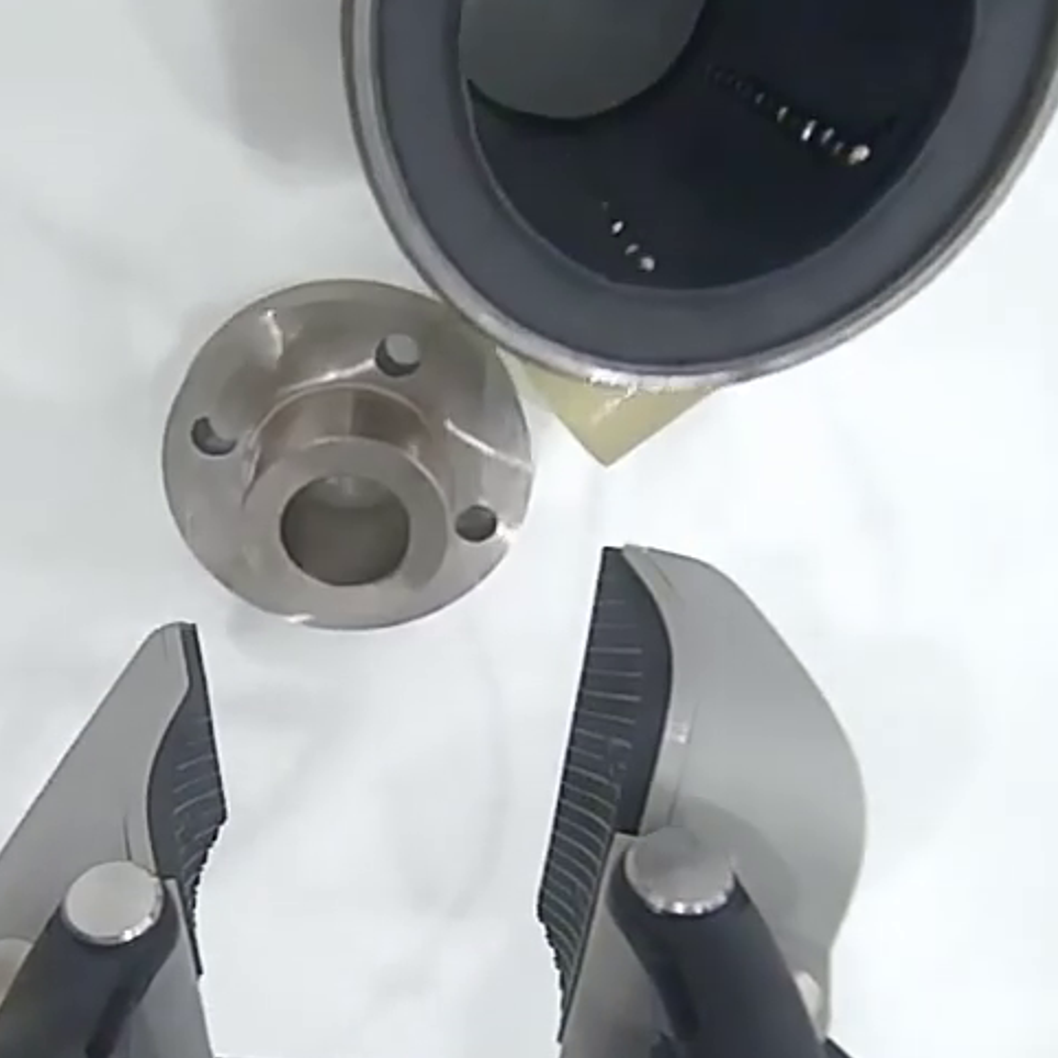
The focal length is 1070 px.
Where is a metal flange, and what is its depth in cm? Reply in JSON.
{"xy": [352, 451], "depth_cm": 14.7}
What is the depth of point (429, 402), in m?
0.152
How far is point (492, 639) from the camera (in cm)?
19.1
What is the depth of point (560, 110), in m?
0.140
